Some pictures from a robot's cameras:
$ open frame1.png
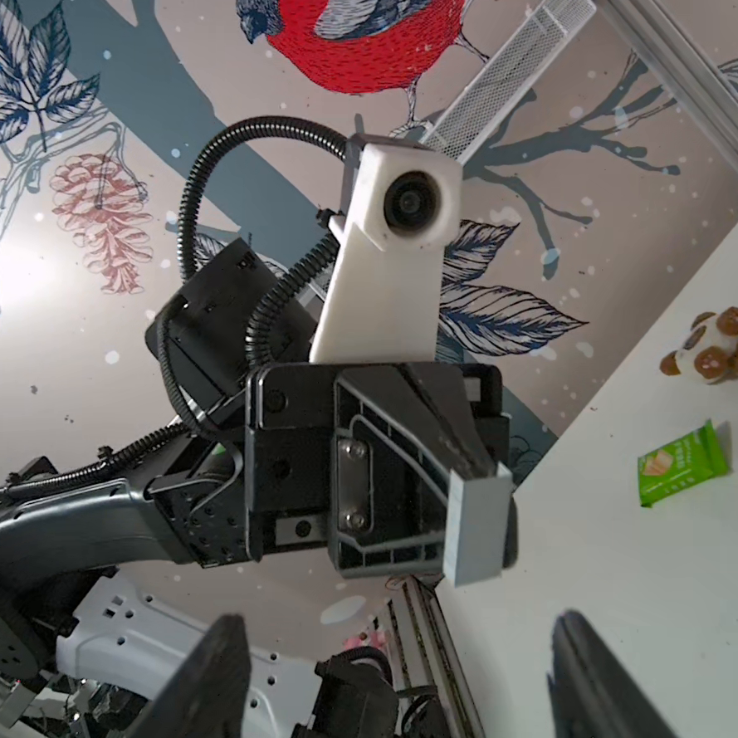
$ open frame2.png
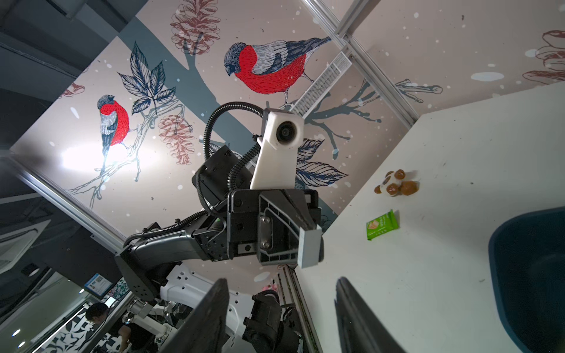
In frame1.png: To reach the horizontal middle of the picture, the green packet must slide left.
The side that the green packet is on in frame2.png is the right.
